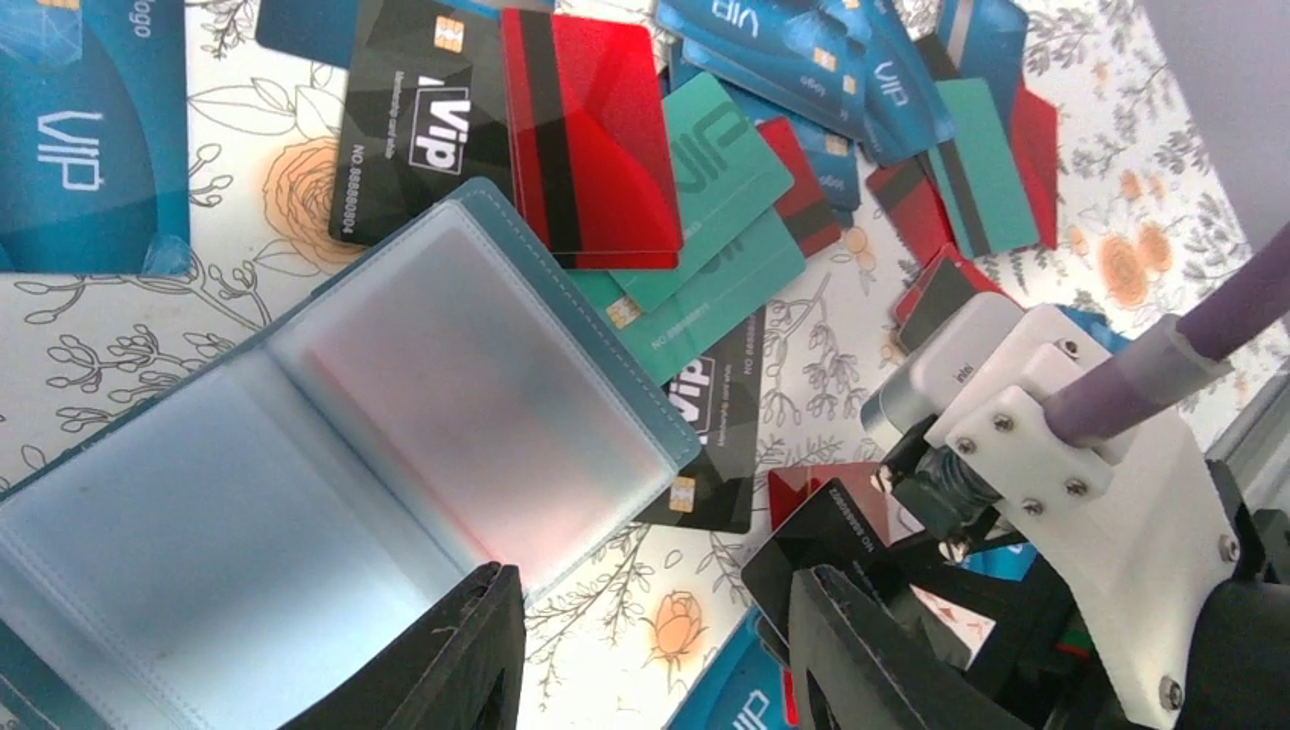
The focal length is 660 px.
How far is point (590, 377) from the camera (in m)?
0.176
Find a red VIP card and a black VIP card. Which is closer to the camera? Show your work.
Red VIP card: at (584, 99), depth ≈ 22.1 cm
Black VIP card: at (423, 133), depth ≈ 19.8 cm
Comparison: 19.8 < 22.1
Closer to the camera: black VIP card
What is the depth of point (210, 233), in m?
0.170
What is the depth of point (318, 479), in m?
0.160
